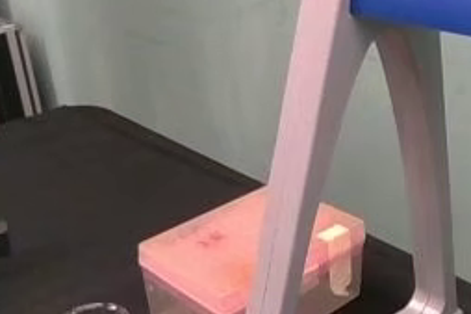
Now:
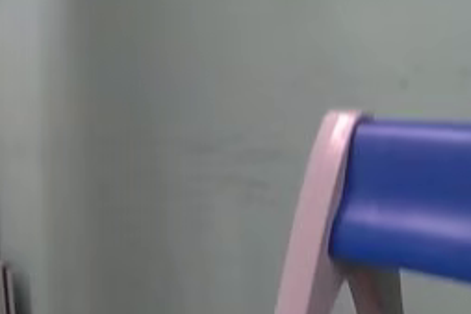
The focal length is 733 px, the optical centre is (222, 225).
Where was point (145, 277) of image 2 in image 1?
[162, 35]
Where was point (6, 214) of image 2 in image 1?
out of view
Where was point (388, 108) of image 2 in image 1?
out of view
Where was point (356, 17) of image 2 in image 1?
out of view
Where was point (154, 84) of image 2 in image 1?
out of view
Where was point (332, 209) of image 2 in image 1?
out of view
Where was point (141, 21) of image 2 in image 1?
out of view
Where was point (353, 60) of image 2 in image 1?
out of view
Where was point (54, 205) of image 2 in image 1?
out of view
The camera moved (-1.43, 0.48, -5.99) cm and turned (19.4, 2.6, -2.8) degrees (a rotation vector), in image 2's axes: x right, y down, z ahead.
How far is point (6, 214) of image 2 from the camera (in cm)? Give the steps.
In image 1: out of view, so can't triangulate
Depth by eye ≈ 174.7 cm
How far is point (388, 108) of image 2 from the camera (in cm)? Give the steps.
In image 1: out of view, so can't triangulate
Depth by eye ≈ 81.7 cm
